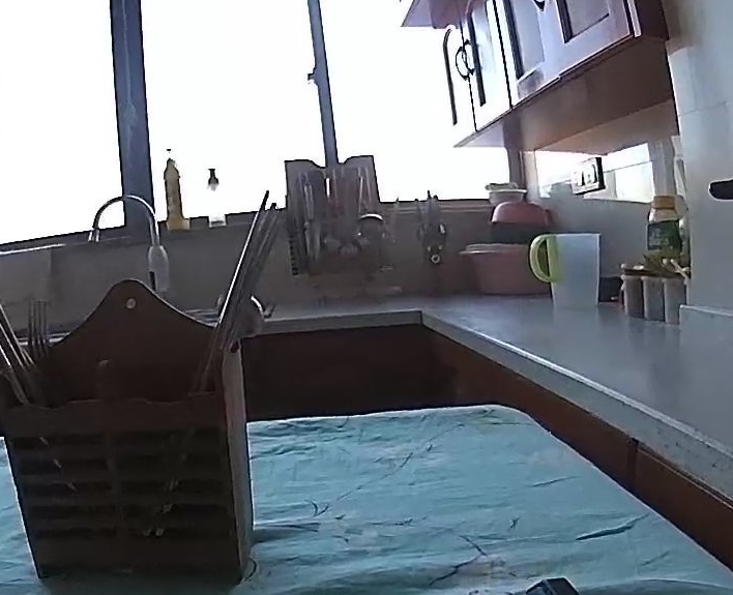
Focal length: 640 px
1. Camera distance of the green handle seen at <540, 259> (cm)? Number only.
135.2
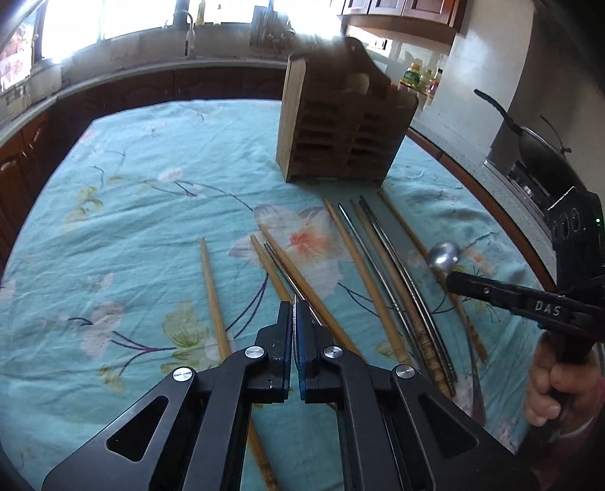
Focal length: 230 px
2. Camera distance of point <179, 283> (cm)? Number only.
15.0
